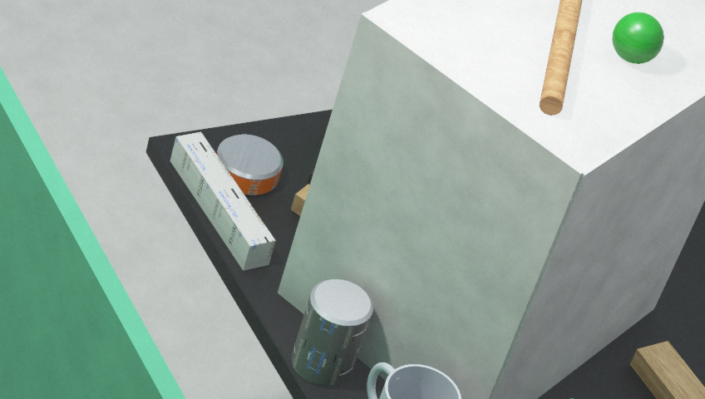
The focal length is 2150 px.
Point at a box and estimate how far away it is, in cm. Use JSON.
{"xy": [222, 201], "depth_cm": 262.9}
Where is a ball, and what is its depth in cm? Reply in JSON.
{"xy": [638, 37], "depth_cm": 233.1}
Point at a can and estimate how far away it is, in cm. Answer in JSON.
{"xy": [251, 163], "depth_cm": 270.8}
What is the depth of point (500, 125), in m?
2.250
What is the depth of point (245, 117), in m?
3.985
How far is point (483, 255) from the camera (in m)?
2.342
